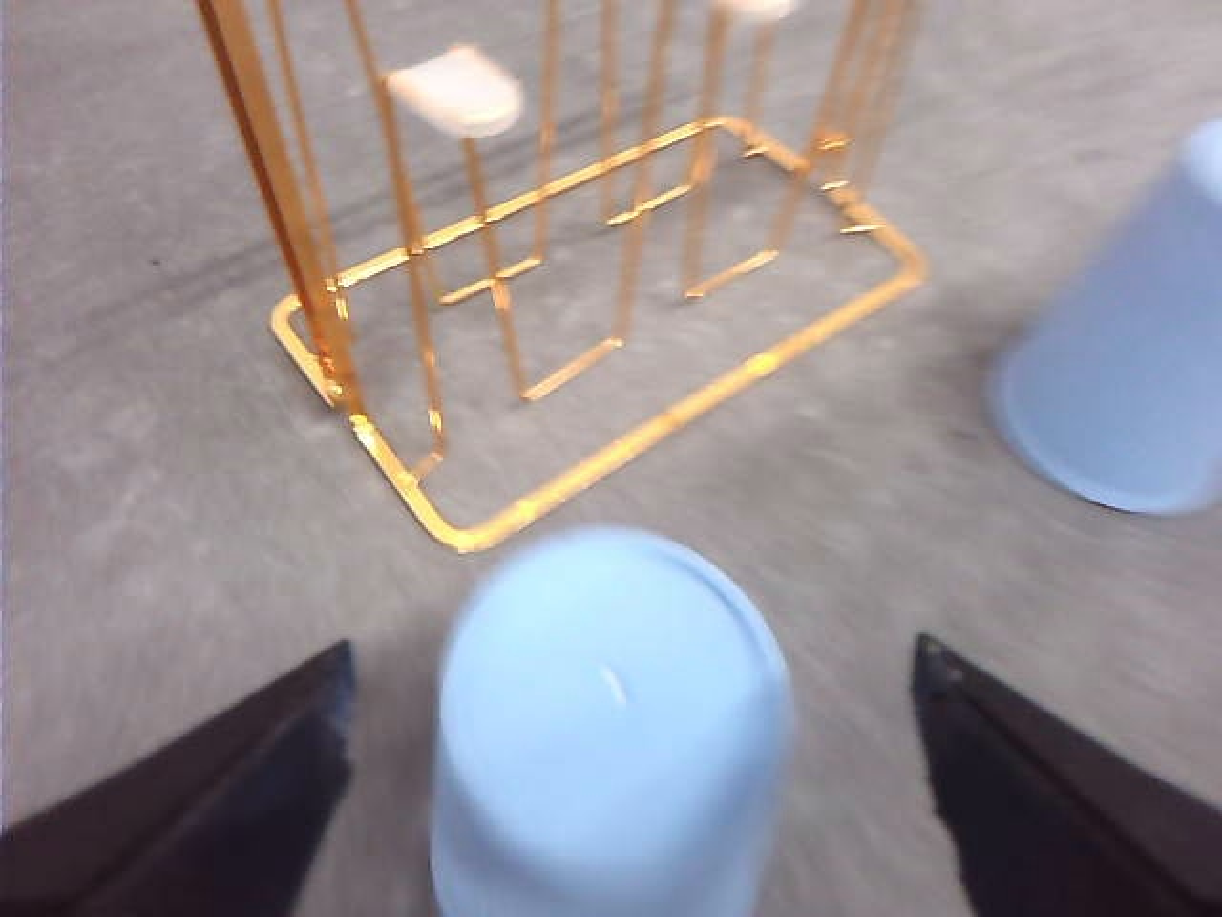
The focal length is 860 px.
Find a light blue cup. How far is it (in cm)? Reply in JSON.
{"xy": [617, 725], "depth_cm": 14.0}
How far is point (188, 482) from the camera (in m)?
0.285
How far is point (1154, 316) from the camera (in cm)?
25.5
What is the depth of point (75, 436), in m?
0.292
